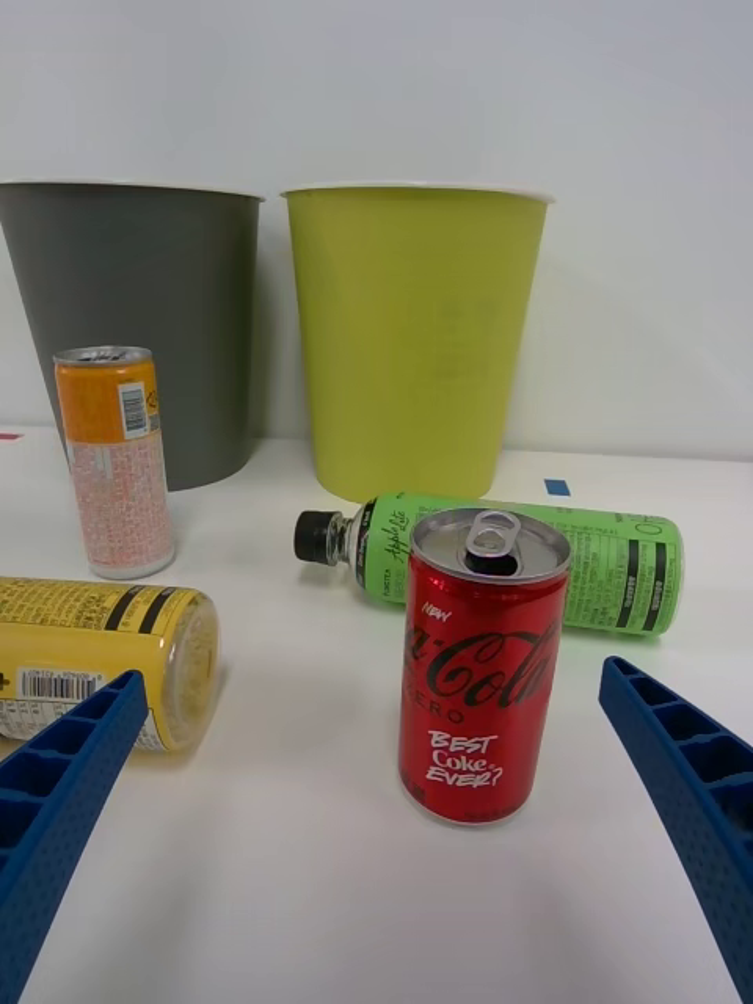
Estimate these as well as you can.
how long is the red can at x=485, y=612
(A) 11 centimeters
(B) 17 centimeters
(C) 7 centimeters
A
What would you say the width of the red can at x=485, y=612 is?
(A) 9 centimeters
(B) 17 centimeters
(C) 33 centimeters
(D) 5 centimeters
D
How do the green bottle at x=615, y=570 and the red can at x=485, y=612 compare, which is closer to the camera?
(A) the red can
(B) the green bottle
A
